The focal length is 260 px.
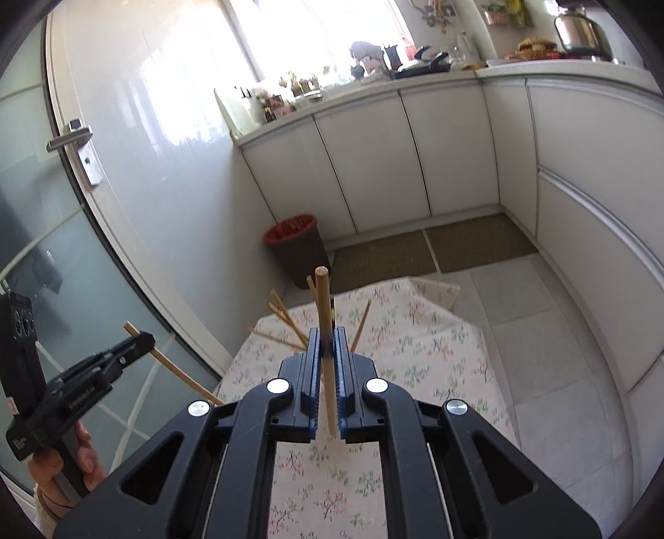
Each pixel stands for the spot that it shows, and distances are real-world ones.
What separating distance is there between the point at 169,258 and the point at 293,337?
44.0 centimetres

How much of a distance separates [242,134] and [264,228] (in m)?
0.51

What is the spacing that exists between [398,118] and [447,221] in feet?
1.95

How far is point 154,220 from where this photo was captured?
2.021 feet

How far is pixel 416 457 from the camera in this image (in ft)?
0.16

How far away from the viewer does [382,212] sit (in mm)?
1255

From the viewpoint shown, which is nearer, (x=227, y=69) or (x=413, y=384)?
(x=413, y=384)

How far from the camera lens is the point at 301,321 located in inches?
26.44

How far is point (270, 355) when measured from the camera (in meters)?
0.62

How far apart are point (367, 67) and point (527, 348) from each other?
5.497ft

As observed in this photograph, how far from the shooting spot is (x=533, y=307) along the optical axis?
0.68m

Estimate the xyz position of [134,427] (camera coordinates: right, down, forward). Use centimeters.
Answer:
(-38.4, 30.4, 32.9)

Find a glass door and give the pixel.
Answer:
(74,231)

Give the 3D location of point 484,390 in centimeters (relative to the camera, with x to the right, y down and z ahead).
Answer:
(27.6, 20.3, 35.3)

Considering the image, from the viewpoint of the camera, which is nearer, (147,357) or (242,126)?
(147,357)

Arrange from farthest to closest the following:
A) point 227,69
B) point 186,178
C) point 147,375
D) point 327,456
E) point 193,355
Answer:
point 227,69 → point 186,178 → point 193,355 → point 147,375 → point 327,456

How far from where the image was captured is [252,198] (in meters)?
1.17

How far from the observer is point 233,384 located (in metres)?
0.58
